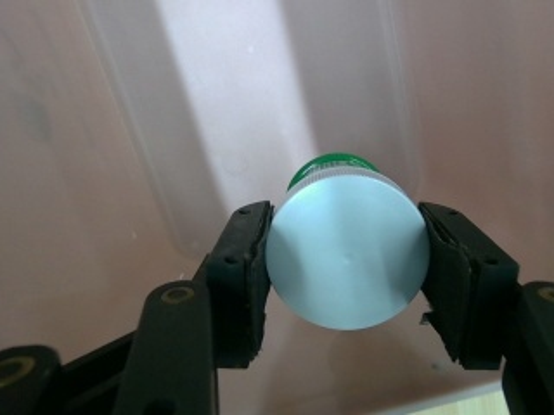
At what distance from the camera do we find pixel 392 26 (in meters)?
0.181

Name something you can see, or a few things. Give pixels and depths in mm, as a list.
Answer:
- bottle [348, 260]: 72 mm

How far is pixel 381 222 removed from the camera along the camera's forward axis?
0.070 m

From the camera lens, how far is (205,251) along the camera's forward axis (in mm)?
213

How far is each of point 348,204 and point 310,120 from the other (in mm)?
133

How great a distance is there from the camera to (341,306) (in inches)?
2.95

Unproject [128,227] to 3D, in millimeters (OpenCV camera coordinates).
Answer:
(-77, 10, 206)

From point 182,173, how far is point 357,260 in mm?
148

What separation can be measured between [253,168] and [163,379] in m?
0.156

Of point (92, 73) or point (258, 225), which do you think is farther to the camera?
point (92, 73)

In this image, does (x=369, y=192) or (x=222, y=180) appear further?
(x=222, y=180)

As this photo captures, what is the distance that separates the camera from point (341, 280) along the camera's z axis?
7.3 cm

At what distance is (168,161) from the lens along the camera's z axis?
201mm

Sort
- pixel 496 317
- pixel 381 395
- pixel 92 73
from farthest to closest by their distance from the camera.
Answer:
1. pixel 92 73
2. pixel 381 395
3. pixel 496 317

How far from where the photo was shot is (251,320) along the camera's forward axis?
7.2 centimetres

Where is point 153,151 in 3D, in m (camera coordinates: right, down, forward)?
(-0.063, -0.029, 0.200)

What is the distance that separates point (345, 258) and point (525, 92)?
0.250 ft

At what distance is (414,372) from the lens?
101mm
